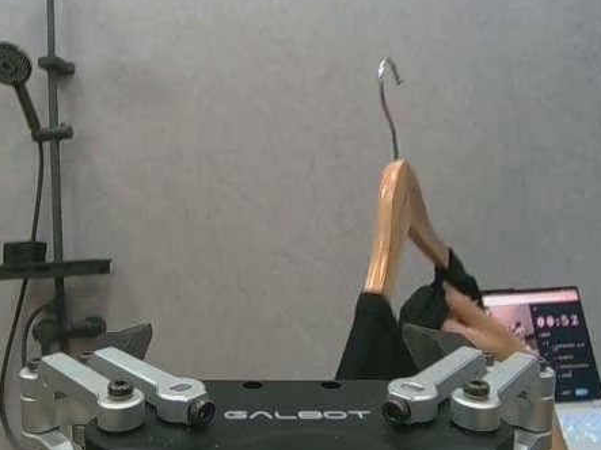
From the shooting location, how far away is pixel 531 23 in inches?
53.20

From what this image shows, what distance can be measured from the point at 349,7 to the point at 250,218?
609 millimetres

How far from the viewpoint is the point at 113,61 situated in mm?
1435

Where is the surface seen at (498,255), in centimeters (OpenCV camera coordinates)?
(47.8, 7.3, 134.0)

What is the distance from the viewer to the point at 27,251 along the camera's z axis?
1.322 meters

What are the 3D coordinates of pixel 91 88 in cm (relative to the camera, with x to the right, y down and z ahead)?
(-58.5, -38.3, 143.6)

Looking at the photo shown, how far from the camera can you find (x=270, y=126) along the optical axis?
1393mm

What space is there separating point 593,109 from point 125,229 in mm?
1217

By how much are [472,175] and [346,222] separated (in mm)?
329

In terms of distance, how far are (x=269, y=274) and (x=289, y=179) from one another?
0.251 m

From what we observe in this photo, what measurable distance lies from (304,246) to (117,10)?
2.767 feet

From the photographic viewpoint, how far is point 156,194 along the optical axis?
1.410 m

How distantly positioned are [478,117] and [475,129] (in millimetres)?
31

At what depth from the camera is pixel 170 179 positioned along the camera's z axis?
1409 millimetres

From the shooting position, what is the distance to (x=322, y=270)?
1.369m

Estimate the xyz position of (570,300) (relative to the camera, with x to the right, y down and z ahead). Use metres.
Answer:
(0.560, 0.157, 1.162)

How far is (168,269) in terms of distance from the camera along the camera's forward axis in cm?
139.9

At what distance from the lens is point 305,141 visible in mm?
1384
